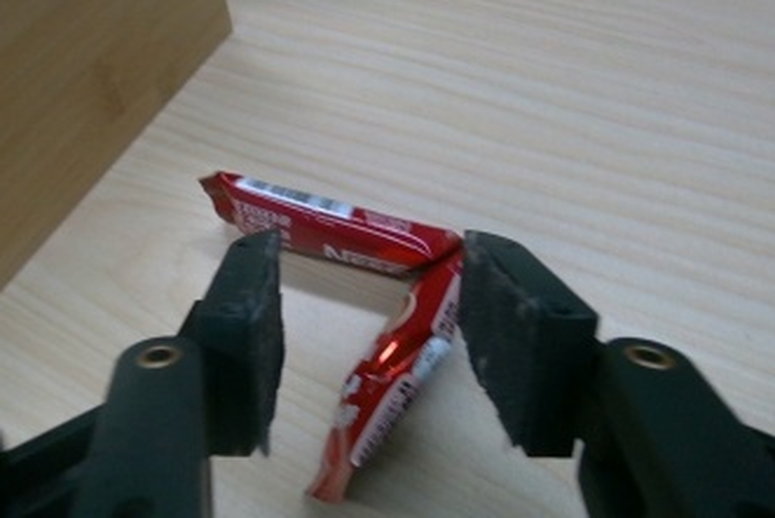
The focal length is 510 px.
(1) Can you estimate how long the red sachet at (x=347, y=233) is? Reply in plain English.
Solution: At full length, the red sachet at (x=347, y=233) measures close to 68 mm.
(2) How far into the scene is the red sachet at (x=347, y=233), counting from the camera? Reply in plain English.
Solution: By my estimate, the red sachet at (x=347, y=233) is 141 mm from the camera.
